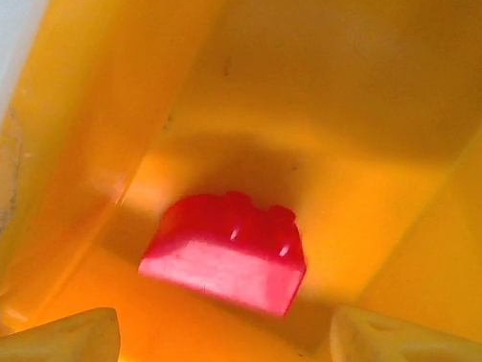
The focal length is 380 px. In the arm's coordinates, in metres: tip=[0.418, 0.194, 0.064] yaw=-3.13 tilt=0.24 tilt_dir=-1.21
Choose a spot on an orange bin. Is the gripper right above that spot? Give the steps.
Orange bin: pixel (338, 84)
Where the gripper would land: (229, 285)
Gap right in the image ≈ 0.035 m
Gap up in the image ≈ 0.060 m
Image right, in the arm's axes = (cos(yaw), sin(yaw)) = (cos(-3.13), sin(-3.13)) = (-1.000, -0.012)
Image up, in the arm's axes = (-sin(yaw), cos(yaw)) = (0.012, -1.000)
Move = gap right × image right + gap up × image up = 0.035 × (-1.000, -0.012) + 0.060 × (0.012, -1.000) = (-0.034, -0.060) m
New position = tip + move = (0.418, 0.194) + (-0.034, -0.060) = (0.384, 0.134) m
Length of the move = √((-0.034)² + (-0.060)²) = 0.069 m
Lined up (within 0.02 m)? 0.069 ≥ 0.02, so no
